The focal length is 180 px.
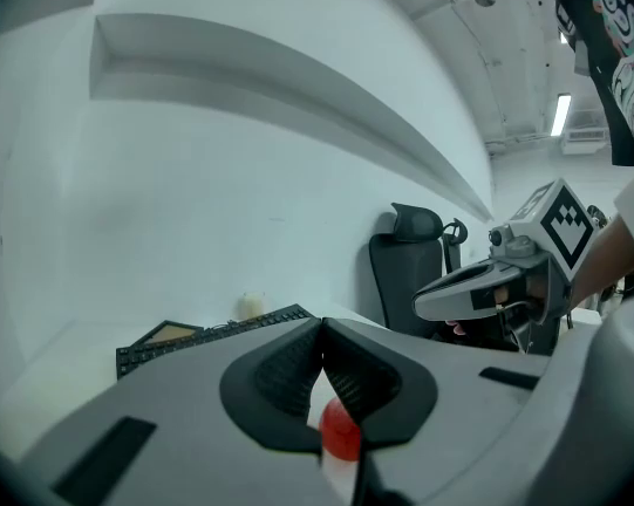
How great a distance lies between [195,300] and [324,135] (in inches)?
26.03

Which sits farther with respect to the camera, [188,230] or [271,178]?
[271,178]

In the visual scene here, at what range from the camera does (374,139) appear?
0.69m

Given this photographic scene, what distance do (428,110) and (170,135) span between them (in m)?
1.15

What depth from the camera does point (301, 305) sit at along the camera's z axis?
587mm

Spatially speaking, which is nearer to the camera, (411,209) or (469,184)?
(411,209)

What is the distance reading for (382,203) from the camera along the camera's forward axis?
763 mm

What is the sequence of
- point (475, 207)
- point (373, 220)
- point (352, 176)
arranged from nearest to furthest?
point (352, 176), point (373, 220), point (475, 207)

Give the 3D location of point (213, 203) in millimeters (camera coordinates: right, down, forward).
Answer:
(-266, -123, 408)

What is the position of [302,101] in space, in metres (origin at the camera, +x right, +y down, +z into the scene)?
(-0.052, -0.521, 0.484)

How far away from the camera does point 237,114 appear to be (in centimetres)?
39.0

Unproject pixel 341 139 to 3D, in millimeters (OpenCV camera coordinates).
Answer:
(94, -433, 595)

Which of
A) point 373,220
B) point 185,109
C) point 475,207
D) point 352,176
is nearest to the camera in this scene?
point 185,109

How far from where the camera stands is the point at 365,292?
2.493 feet

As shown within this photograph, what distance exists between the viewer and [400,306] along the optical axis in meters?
0.71

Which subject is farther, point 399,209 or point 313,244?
point 399,209

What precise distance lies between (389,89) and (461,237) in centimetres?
99.8

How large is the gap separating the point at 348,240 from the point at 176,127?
0.66 meters

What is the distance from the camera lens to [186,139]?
0.34 m

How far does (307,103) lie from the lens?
0.49m

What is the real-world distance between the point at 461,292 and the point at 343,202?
0.56 meters

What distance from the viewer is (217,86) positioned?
1.106 ft

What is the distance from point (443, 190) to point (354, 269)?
1167 millimetres
